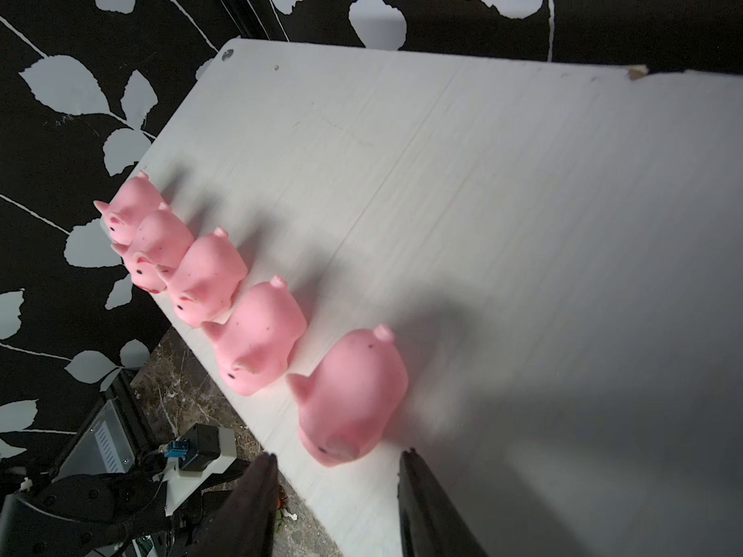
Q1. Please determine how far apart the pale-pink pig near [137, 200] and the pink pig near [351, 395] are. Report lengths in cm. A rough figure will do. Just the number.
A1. 20

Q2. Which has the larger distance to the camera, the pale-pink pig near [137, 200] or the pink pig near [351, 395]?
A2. pale-pink pig

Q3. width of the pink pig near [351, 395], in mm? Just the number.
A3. 38

